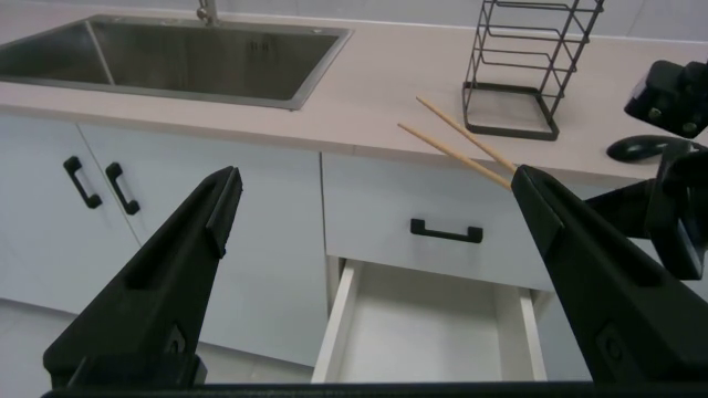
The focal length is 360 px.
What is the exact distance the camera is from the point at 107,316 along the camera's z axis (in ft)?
0.239

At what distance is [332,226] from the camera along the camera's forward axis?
1.894ft

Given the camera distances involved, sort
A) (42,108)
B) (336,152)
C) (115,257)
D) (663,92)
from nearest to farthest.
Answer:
1. (663,92)
2. (336,152)
3. (42,108)
4. (115,257)

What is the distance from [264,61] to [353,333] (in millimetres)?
653

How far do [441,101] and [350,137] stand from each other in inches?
7.17

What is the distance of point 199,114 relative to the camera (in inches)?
20.31

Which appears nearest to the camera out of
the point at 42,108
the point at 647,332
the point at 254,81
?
the point at 647,332

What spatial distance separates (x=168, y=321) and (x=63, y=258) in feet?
3.102

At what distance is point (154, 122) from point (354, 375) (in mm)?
521

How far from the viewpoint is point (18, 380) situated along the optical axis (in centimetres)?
96.6

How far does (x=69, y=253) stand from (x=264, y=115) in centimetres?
60.9

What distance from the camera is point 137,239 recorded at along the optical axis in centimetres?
70.9

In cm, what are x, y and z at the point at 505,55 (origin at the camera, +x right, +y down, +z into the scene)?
(32.1, -31.4, 75.4)

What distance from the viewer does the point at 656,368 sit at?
69 millimetres

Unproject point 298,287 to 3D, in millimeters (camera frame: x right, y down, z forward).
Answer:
(-101, 156, 698)

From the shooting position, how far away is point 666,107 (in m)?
0.221

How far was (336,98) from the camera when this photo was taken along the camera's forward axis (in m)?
0.562

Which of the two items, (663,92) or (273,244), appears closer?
(663,92)

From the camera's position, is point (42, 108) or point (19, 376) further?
point (19, 376)

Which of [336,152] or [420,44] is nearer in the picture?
[336,152]

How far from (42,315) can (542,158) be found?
4.430ft

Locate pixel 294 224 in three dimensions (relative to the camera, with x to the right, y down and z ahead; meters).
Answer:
(-0.091, 0.030, 0.592)

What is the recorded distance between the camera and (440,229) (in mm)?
540
